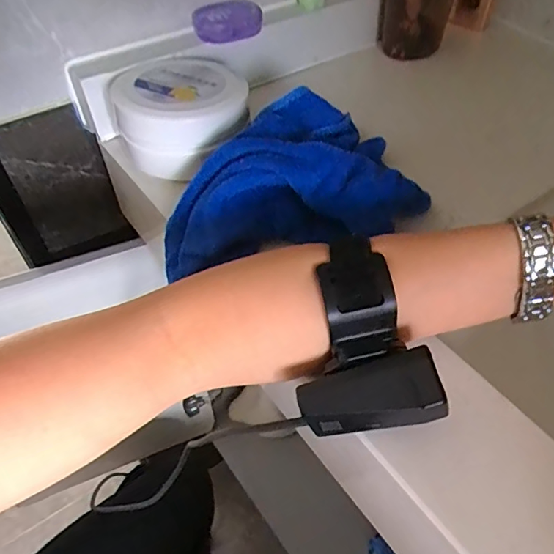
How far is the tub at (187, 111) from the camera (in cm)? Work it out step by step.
Edges: (113, 116), (249, 116)
True span ≈ 10.9 cm
Apparent span = 249 - 113 = 136 px
Focal length ≈ 490 px
Depth = focal length * true span / apparent span = 490 * 10.9 / 136 = 39.3 cm
